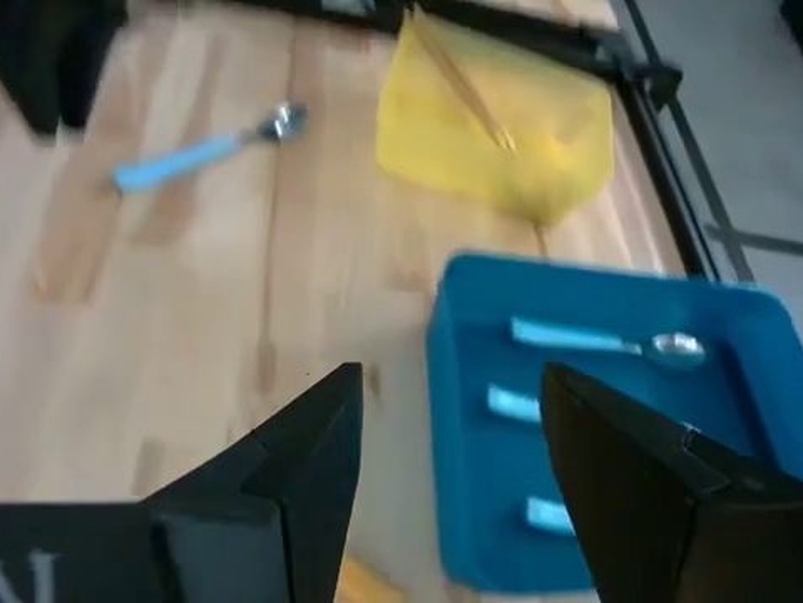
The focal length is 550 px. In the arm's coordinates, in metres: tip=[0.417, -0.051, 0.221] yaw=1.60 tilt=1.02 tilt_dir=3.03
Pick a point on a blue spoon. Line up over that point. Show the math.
Blue spoon: at (203, 149)
Where the gripper would land: (337, 579)
Error right in the picture ≈ -0.127 m
Error up in the picture ≈ 0.277 m
Picture right, in the arm's axes = (cos(yaw), sin(yaw)) = (cos(1.60), sin(1.60)) = (-0.029, 1.000)
Picture up, in the arm's axes = (-sin(yaw), cos(yaw)) = (-1.000, -0.029)
Move = error right · picture right + error up · picture up = -0.127 · (-0.029, 1.000) + 0.277 · (-1.000, -0.029) = (-0.273, -0.135) m
New position = tip + move = (0.417, -0.051) + (-0.273, -0.135) = (0.144, -0.186) m
Length of the move = √((-0.273)² + (-0.135)²) = 0.305 m
Lined up already (within 0.02 m)? 0.305 ≥ 0.02, so no
